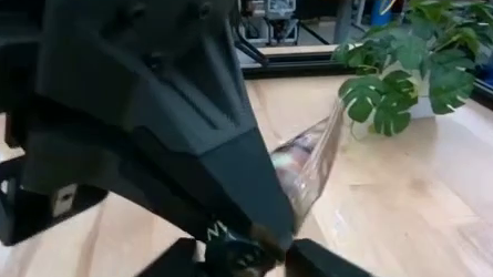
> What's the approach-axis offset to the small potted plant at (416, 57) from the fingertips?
31.4 centimetres.
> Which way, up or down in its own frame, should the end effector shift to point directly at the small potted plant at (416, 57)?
Up.
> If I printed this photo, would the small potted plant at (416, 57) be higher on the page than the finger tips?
Yes.
